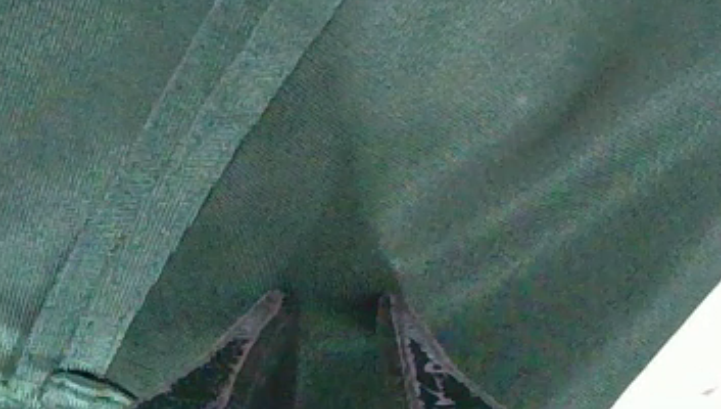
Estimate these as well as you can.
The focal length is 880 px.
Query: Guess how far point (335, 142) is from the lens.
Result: Approx. 0.137 metres
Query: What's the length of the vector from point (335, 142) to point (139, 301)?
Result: Approx. 0.043 metres
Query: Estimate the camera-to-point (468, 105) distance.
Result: Approx. 0.134 metres
